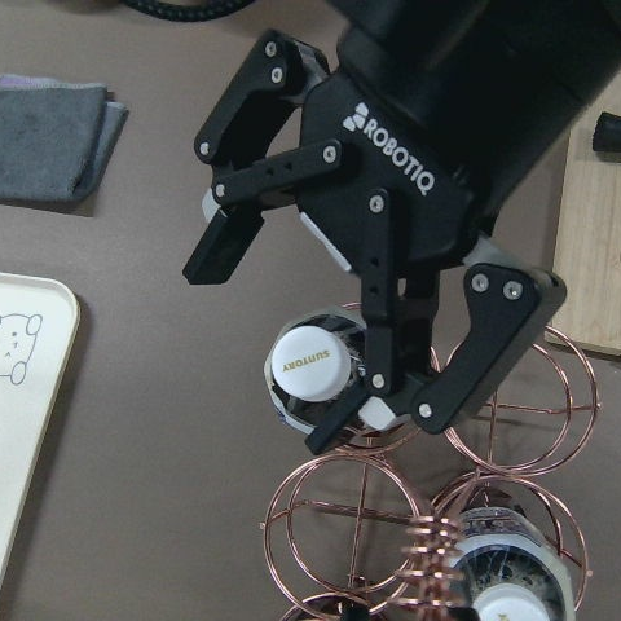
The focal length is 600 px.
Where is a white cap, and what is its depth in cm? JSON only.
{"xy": [309, 356], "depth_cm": 23.5}
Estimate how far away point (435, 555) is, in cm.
32.7
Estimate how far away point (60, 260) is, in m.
0.520
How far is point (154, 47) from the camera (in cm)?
58.5
